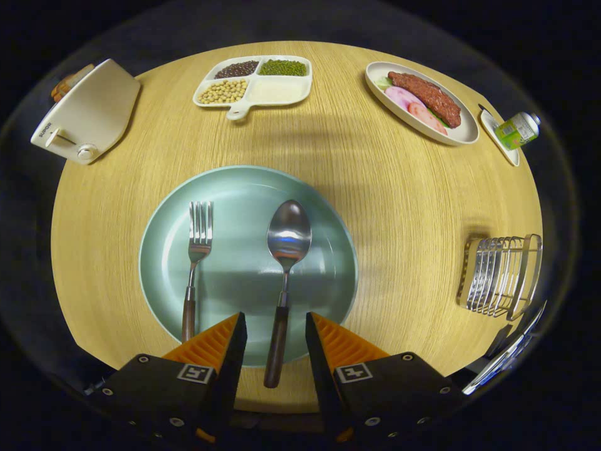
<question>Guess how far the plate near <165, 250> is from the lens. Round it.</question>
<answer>18 centimeters</answer>
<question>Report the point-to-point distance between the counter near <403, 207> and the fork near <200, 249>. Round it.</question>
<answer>22 centimeters</answer>
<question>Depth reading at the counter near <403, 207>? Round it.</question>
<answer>21 centimeters</answer>
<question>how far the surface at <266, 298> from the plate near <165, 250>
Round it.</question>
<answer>12 centimeters</answer>
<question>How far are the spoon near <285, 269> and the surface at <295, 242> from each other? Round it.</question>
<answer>3 centimeters</answer>
